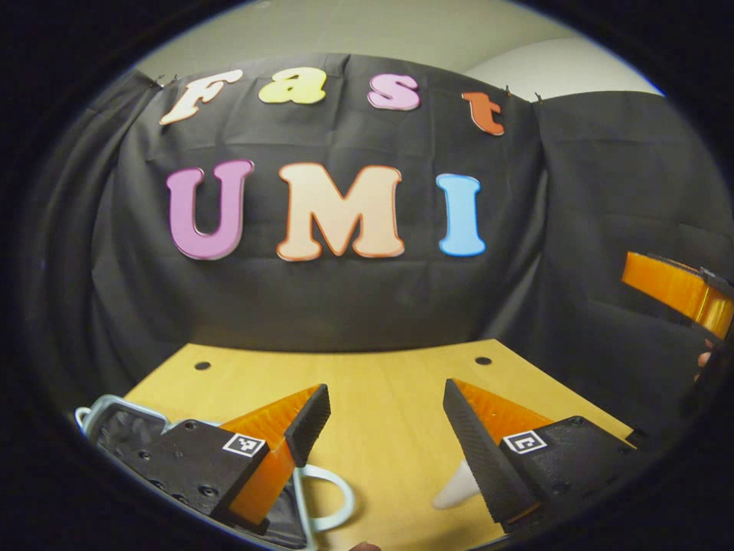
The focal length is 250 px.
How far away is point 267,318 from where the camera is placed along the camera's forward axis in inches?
26.37

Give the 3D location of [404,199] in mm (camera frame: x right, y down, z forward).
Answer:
(103, -247, 660)

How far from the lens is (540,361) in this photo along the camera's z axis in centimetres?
71.7

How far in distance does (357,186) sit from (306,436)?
64.4 centimetres

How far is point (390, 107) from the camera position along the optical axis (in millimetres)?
610

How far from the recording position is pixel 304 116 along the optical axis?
0.567 meters

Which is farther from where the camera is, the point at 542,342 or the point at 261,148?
the point at 542,342

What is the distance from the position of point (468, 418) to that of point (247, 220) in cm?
66.9

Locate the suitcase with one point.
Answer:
(120, 425)

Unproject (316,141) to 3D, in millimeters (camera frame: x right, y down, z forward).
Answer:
(-149, -432, 588)

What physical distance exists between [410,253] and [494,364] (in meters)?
0.433

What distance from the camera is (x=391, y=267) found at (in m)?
0.683

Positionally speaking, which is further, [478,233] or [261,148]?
[478,233]

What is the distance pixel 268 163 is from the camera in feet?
1.885

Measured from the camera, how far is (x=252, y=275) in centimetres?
62.8

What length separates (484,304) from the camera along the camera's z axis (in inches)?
30.28

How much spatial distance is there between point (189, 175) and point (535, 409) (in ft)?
3.641
